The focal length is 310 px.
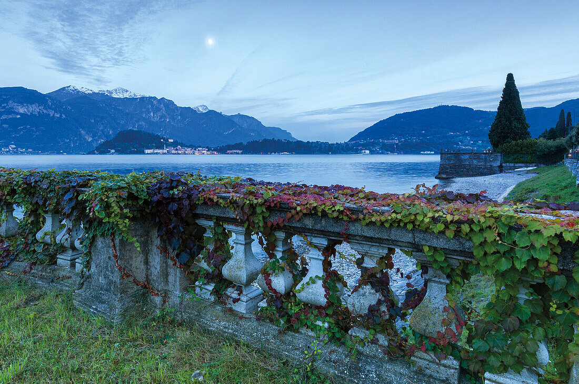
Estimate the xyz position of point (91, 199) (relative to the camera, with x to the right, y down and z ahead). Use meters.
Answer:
(-1.92, 0.08, 3.00)

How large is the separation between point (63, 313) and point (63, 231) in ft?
3.79

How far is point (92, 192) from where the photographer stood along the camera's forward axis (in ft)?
9.80

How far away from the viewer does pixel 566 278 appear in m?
1.62

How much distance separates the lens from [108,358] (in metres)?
2.73

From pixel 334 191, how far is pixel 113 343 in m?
2.58

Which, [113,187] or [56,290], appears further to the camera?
[56,290]

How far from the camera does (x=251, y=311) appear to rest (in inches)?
116

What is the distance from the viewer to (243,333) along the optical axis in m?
2.87

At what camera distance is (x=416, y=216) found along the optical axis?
1.90 meters

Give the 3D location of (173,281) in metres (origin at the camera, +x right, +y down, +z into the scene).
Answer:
(-1.25, 0.96, 3.32)

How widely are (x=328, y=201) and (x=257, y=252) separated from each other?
12.4 metres

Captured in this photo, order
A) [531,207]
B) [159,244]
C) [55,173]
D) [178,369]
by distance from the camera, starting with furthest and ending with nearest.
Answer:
[55,173]
[159,244]
[178,369]
[531,207]

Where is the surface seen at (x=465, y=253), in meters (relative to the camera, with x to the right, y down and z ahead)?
(1.07, 0.38, 1.88)

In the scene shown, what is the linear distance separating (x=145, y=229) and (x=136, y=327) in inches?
39.5

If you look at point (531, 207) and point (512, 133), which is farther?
point (512, 133)

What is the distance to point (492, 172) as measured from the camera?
50594 millimetres

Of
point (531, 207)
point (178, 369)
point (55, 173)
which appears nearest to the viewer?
point (531, 207)

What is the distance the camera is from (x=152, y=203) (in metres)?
3.17

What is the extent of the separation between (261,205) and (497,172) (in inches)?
2291

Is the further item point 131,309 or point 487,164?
point 487,164

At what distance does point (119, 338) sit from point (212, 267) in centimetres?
112

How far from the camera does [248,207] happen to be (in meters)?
2.57
